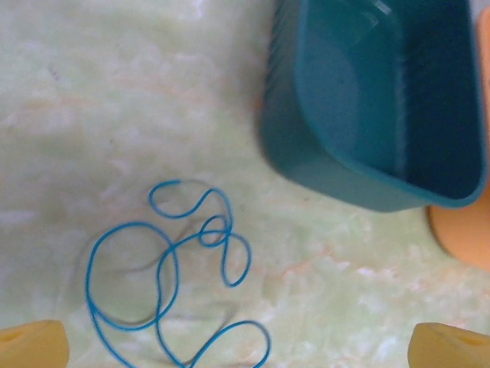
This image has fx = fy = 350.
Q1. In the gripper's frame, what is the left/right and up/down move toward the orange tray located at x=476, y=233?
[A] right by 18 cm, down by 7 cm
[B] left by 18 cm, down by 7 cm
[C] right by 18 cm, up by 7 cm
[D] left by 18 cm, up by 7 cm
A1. A

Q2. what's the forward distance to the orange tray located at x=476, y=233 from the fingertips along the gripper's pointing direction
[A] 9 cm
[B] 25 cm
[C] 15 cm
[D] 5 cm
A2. C

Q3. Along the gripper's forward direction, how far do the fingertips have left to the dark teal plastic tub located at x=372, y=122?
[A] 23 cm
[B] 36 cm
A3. A

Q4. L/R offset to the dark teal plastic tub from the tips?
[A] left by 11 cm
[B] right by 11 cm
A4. B

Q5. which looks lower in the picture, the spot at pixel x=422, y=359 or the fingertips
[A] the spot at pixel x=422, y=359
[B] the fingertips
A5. A

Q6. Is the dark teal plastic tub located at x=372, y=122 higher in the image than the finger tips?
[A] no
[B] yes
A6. B

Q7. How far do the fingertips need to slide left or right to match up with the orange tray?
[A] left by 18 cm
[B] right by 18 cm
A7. B

